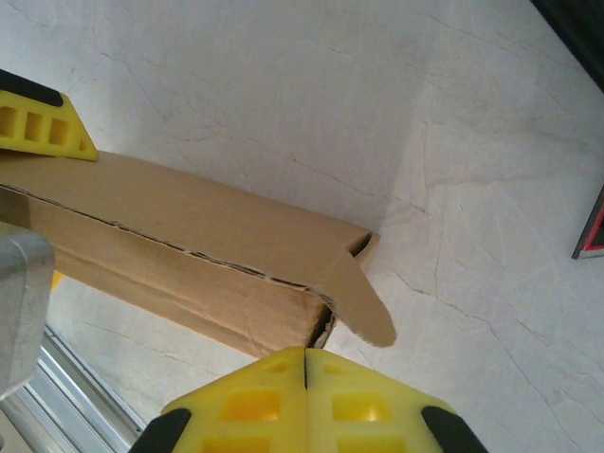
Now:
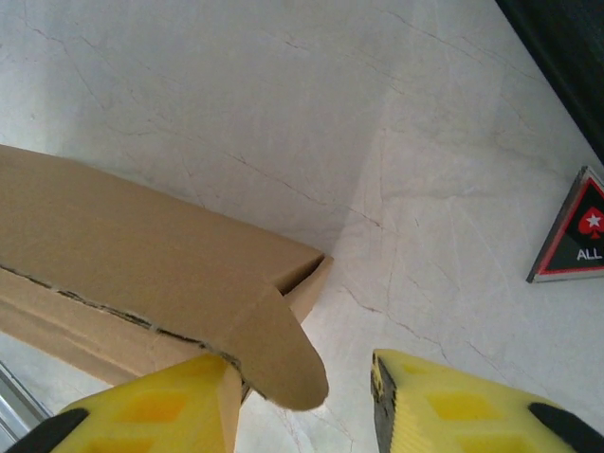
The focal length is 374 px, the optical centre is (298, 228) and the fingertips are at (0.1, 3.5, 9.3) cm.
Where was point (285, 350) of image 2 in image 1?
[362, 298]
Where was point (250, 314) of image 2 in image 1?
[334, 269]
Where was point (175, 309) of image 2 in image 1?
[279, 264]
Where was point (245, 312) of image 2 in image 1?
[330, 267]
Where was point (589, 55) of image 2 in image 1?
out of view
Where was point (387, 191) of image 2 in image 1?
[430, 180]
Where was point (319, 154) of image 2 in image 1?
[364, 148]
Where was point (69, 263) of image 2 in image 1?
[189, 232]
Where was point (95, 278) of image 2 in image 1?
[211, 243]
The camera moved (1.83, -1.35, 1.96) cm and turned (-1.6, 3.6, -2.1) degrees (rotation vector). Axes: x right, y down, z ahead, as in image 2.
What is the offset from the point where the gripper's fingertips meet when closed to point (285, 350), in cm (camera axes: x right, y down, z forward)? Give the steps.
Same point in image 1: (362, 298)
Lens distortion: small
Without the rotation = (362, 298) rotated by (1.6, -3.6, 2.1) degrees = (335, 289)
Parallax in y = 289 - 350 = -61 px
Pixels from centre = 289 - 228 = 61 px
Depth = (focal length * move down - pixels from centre * move ahead) / parallax = (374 * (-1.35) - 61 * 1.96) / (-61) = (-504.9 - 119.56) / (-61) = -624.46 / (-61) = 10.2 cm
Right of the camera = (x - centre x) * depth / focal length = (285 - 298) * 10.2 / 374 = -0.4 cm
Down from the camera = (y - centre y) * depth / focal length = (350 - 228) * 10.2 / 374 = 3.3 cm
From the fingertips = (right, down, depth) - fingertips = (-0.4, 3.3, 10.2) - (0.1, 3.5, 9.3) = (-0.5, -0.2, 0.9) cm
Between the fingers? maybe
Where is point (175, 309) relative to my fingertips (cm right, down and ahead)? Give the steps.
Same point in image 1: (279, 264)
Lens distortion: small
Without the rotation = (279, 264) rotated by (1.6, -3.6, 2.1) degrees = (254, 252)
Parallax in x = 254 - 175 = 79 px
Pixels from centre = 254 - 298 = -44 px
Depth = (focal length * move right - pixels from centre * move ahead) / parallax = (374 * 1.83 - (-44) * 1.96) / 79 = (684.42 - (-86.24)) / 79 = 770.66 / 79 = 9.8 cm
Right of the camera = (x - centre x) * depth / focal length = (175 - 298) * 9.8 / 374 = -3.2 cm
Down from the camera = (y - centre y) * depth / focal length = (309 - 228) * 9.8 / 374 = 2.1 cm
From the fingertips = (right, down, depth) - fingertips = (-3.2, 2.1, 9.8) - (0.1, 3.5, 9.3) = (-3.3, -1.4, 0.5) cm
Between the fingers? maybe
